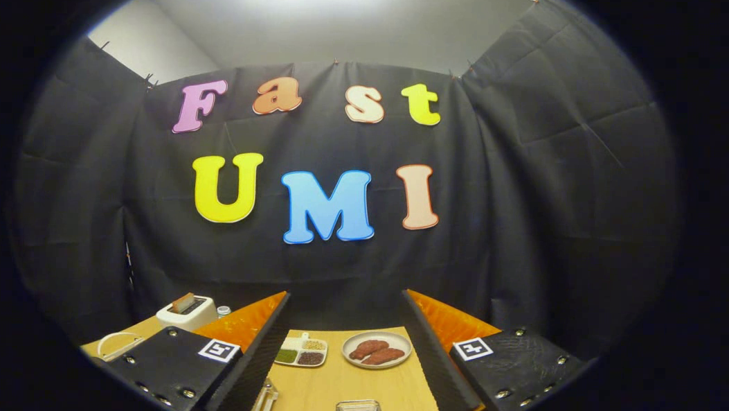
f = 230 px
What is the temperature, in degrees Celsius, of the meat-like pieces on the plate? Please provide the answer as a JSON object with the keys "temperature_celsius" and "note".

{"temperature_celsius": null, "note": "The temperature cannot be determined from a photograph."}

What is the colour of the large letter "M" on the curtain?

Light blue

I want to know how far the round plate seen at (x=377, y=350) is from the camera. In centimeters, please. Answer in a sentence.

The camera is separated from the round plate seen at (x=377, y=350) by 52.1 cm.

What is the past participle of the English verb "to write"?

Written

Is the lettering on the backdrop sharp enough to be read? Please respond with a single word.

Yes

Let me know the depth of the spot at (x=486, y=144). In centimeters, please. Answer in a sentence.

The camera sees the spot at (x=486, y=144) at a depth of 92.9 cm.

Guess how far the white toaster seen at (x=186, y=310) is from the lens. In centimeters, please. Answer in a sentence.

From the viewpoint of this photo, the white toaster seen at (x=186, y=310) is 41.8 cm away.

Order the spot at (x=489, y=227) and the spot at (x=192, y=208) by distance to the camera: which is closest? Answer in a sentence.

Checking the spot at (x=489, y=227) against the spot at (x=192, y=208), the one with less depth is the spot at (x=192, y=208).

